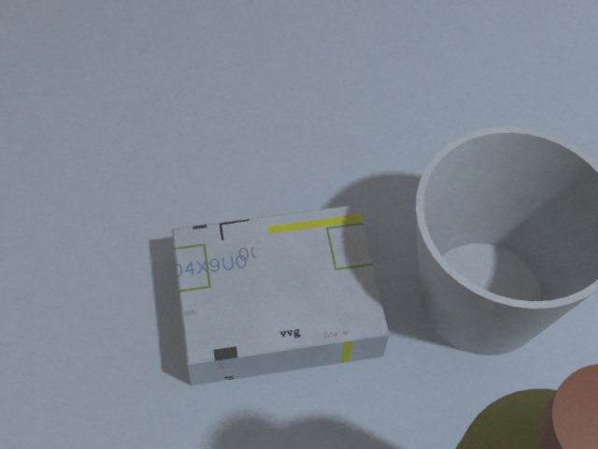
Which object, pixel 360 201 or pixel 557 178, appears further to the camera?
pixel 360 201

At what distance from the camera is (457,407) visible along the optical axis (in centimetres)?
40.4

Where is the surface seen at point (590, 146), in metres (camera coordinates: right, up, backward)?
(0.153, 0.041, -0.478)

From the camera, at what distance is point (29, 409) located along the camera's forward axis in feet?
1.30

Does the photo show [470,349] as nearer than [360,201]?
Yes

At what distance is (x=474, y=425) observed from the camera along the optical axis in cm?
26.9

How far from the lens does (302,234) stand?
416mm

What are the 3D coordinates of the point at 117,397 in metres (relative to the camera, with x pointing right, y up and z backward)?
(-0.080, -0.076, -0.402)

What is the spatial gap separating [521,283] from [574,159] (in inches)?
2.93

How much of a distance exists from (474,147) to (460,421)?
12.0 cm

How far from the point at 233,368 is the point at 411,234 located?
4.52 inches

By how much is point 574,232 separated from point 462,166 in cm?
5.8

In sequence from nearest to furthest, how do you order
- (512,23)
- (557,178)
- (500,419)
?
(500,419)
(557,178)
(512,23)

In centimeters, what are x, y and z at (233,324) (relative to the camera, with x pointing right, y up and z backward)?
(-2.8, -4.3, -39.3)

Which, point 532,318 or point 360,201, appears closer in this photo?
point 532,318

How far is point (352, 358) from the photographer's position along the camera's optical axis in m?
0.41

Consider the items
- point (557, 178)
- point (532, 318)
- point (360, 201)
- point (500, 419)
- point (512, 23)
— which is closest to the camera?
point (500, 419)

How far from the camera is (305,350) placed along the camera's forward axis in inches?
15.41

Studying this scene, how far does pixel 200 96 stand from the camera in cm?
48.8

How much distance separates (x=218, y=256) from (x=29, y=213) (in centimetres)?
10.6

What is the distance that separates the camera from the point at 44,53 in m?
0.50

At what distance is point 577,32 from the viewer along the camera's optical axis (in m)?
0.52

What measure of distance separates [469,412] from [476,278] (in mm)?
66
